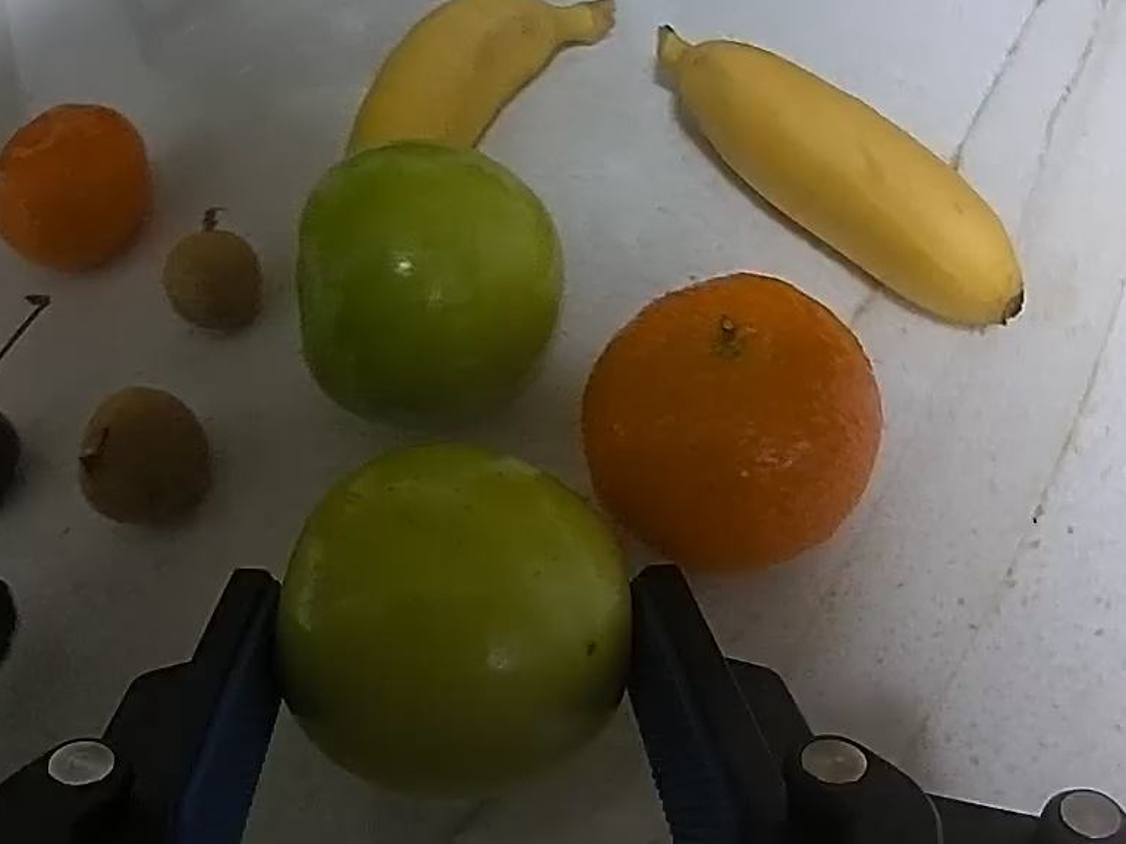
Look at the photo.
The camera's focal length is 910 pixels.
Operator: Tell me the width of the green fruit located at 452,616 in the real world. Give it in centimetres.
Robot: Just about 4.3 cm.
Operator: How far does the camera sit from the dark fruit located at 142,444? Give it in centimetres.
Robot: 16.4 cm or so.
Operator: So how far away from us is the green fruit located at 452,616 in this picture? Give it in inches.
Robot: Roughly 3.9 in.
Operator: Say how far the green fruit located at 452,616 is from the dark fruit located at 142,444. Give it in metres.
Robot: It's about 0.088 m.
